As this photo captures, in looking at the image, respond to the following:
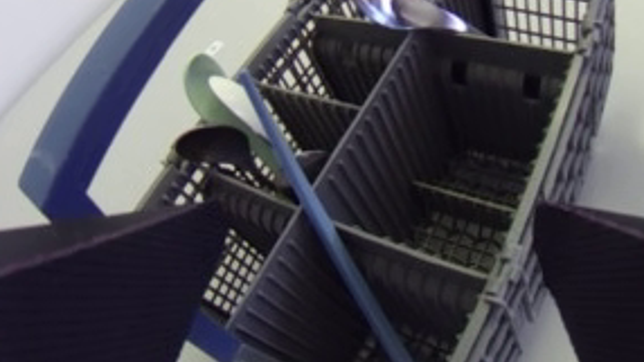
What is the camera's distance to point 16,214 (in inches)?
17.77

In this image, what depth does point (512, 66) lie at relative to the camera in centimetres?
20.7

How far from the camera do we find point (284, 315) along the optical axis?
0.198m

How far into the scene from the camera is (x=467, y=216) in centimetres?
24.7

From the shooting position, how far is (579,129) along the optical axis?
0.625 feet

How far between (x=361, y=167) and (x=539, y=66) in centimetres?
8.7

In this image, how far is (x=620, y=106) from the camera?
0.914 ft

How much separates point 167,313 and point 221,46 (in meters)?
0.419

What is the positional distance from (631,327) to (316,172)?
16.2cm

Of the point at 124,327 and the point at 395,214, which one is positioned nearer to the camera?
the point at 124,327

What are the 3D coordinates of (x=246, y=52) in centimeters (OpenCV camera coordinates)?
(-7.0, -11.4, 45.0)

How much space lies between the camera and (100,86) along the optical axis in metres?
0.102

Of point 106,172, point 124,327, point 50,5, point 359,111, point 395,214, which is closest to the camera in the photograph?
point 124,327

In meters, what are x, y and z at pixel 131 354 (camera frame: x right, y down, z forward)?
(-0.030, 0.028, 0.074)

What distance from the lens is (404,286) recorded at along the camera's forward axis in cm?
18.6

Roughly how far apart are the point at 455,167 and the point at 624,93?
0.129m

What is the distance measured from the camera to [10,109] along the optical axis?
596mm

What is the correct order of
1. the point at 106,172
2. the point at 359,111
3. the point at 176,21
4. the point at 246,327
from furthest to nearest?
the point at 106,172
the point at 359,111
the point at 246,327
the point at 176,21

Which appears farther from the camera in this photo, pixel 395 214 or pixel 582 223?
pixel 395 214

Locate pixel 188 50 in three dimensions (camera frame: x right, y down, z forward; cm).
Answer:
(-13.6, -12.6, 48.8)

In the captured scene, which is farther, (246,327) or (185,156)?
(185,156)

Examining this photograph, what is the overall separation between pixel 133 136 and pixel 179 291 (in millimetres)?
388
